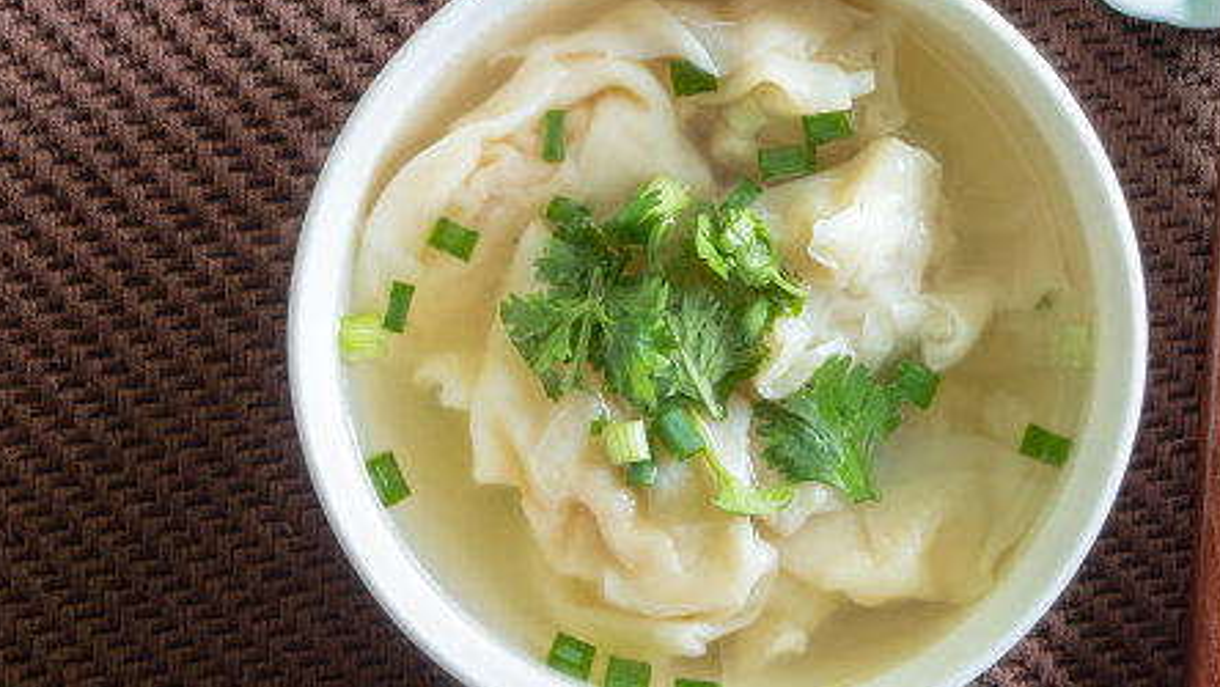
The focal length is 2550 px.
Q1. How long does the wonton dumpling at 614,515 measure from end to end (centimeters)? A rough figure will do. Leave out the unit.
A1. 6

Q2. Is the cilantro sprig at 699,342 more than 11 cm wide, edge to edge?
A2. No.

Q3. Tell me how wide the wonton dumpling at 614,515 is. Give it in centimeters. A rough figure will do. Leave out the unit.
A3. 4

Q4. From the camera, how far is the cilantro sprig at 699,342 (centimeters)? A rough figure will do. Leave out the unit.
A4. 43

